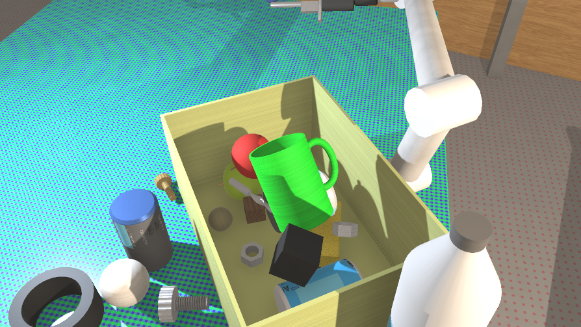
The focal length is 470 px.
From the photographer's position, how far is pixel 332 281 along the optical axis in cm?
60.8

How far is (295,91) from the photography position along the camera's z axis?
0.788 metres

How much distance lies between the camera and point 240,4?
1.356 m

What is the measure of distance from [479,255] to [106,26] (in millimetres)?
1189

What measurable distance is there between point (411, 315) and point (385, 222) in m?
0.264

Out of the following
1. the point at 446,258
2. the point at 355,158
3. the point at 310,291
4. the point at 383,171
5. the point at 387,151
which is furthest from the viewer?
the point at 387,151

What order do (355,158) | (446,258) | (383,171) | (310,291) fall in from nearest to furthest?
(446,258) < (310,291) < (383,171) < (355,158)

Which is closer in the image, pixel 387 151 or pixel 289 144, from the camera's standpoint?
pixel 289 144

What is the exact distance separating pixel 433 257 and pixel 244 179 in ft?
1.356

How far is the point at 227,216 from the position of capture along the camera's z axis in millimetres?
741

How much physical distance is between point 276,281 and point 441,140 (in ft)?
1.014

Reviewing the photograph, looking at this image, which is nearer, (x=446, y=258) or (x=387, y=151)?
(x=446, y=258)

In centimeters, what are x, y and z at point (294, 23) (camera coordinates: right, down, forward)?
(1.1, -38.0, 127.3)

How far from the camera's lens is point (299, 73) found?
3.598 ft

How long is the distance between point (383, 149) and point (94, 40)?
0.809 metres

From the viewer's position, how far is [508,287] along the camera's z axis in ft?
5.627

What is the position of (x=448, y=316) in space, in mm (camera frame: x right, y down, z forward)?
(134, 130, 399)

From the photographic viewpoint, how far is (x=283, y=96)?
0.784 m

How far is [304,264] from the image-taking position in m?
0.558

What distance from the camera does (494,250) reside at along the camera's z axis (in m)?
1.831

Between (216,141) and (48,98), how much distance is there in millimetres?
492

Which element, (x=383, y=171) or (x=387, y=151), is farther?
(x=387, y=151)

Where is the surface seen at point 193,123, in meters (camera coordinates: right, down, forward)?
(-0.154, -0.063, 0.744)
